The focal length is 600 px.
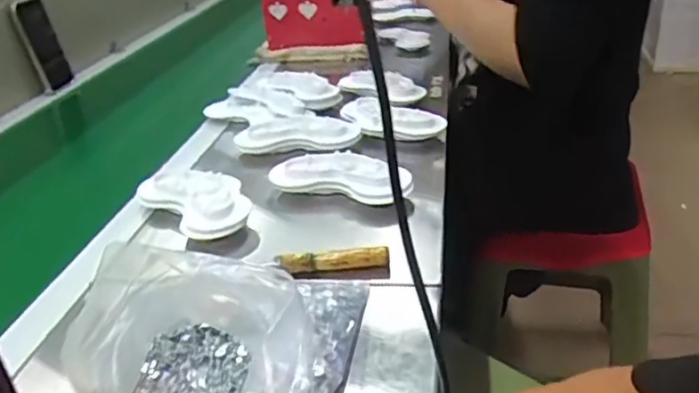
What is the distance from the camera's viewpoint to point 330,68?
3.635ft

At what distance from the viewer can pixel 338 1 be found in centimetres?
112.0

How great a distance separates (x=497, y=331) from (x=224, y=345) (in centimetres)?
114.7

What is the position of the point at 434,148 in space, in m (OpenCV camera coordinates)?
(0.105, -0.060, 0.734)

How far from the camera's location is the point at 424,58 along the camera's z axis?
3.569 feet

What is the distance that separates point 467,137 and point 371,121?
0.490 m

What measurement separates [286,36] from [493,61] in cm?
47.6

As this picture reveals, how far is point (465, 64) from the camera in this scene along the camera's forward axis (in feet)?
3.324

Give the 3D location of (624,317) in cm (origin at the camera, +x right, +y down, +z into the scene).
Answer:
(52.6, 23.1, 111.7)

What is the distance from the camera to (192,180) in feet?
2.115

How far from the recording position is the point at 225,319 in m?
0.410

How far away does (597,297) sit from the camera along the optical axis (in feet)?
4.660

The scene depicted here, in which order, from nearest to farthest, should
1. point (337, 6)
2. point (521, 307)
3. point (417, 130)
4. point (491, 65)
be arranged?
point (417, 130) → point (491, 65) → point (337, 6) → point (521, 307)

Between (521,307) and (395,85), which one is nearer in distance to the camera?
(395,85)

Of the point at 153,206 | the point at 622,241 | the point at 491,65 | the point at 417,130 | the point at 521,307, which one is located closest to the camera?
the point at 153,206

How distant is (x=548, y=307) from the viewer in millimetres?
1436

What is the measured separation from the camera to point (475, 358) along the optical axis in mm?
758

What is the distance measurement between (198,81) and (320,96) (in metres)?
0.859

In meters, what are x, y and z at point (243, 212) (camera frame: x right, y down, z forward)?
(-0.104, 0.015, 0.596)

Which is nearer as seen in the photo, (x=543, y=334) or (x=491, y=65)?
(x=491, y=65)

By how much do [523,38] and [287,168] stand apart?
21.70 inches

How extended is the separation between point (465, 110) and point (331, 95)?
308mm

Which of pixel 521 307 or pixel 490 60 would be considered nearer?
pixel 490 60
